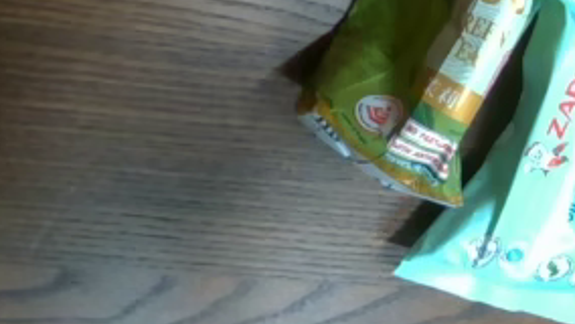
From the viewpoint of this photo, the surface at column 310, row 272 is 259mm away.
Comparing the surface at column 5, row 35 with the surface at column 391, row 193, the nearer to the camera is the surface at column 5, row 35.
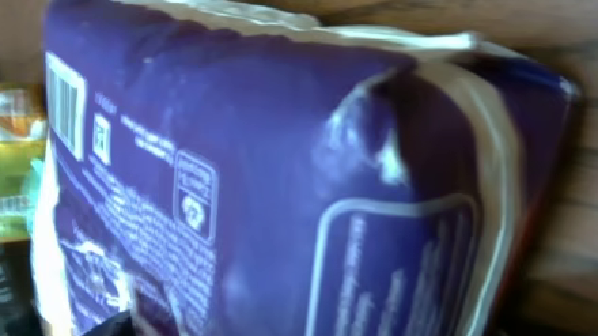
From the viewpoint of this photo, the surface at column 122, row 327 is 87mm away.
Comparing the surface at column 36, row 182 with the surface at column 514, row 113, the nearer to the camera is the surface at column 514, row 113.
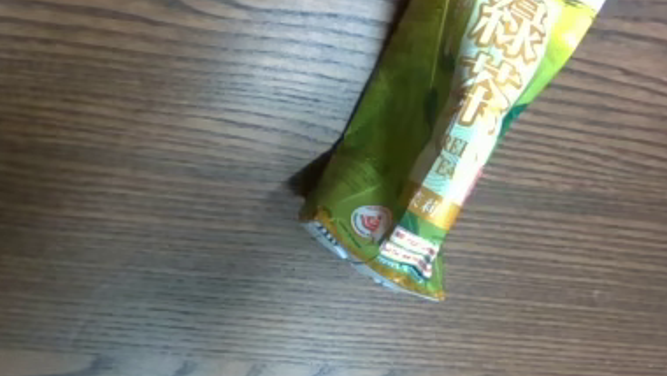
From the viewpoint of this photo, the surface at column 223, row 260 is 237mm away.
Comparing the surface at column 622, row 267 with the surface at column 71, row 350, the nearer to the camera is the surface at column 71, row 350.
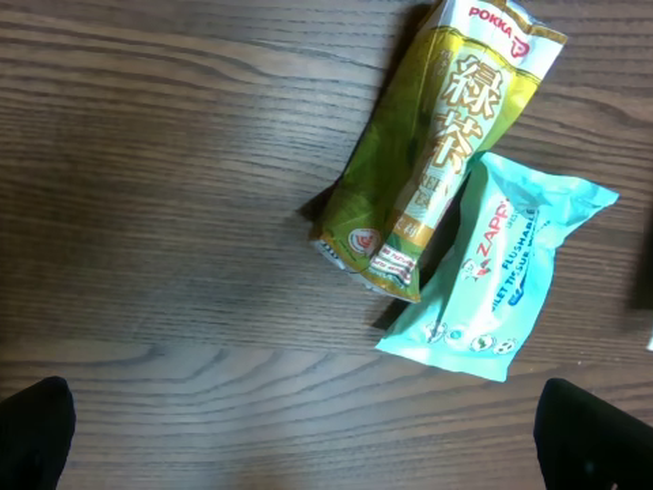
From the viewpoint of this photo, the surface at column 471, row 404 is 290mm away.
